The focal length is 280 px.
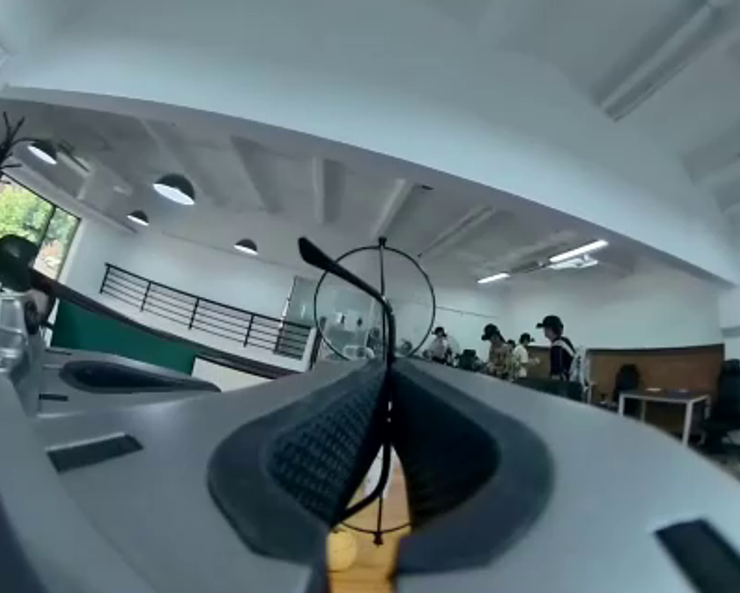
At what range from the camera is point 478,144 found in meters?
1.434

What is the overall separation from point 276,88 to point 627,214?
8.540 feet

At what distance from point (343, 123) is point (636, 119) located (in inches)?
108.48

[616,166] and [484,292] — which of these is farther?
[484,292]

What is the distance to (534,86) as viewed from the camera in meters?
1.573

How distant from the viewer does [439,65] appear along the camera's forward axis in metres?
1.458

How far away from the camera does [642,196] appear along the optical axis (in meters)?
1.656

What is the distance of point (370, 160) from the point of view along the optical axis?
4.607ft

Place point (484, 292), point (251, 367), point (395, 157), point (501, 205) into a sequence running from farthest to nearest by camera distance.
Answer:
1. point (484, 292)
2. point (501, 205)
3. point (395, 157)
4. point (251, 367)

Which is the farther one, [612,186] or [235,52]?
[612,186]

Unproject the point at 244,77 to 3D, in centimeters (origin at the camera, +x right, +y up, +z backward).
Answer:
(-77.4, 123.9, -126.3)

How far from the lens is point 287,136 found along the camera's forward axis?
1332 mm

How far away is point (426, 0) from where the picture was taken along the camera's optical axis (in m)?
1.392

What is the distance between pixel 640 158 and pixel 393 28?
8.066 feet

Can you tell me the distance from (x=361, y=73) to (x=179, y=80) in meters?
1.148

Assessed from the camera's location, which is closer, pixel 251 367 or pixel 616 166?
pixel 251 367

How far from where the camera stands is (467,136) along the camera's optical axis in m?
1.428

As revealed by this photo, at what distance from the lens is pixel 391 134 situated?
53.31 inches

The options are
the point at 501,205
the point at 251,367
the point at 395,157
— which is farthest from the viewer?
the point at 501,205

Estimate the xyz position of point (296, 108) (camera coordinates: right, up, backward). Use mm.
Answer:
(-420, 998, -1290)

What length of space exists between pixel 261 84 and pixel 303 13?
80.0cm

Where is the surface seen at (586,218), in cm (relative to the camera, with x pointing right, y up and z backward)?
(142.1, 44.3, -151.0)

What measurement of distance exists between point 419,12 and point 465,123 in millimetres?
1190
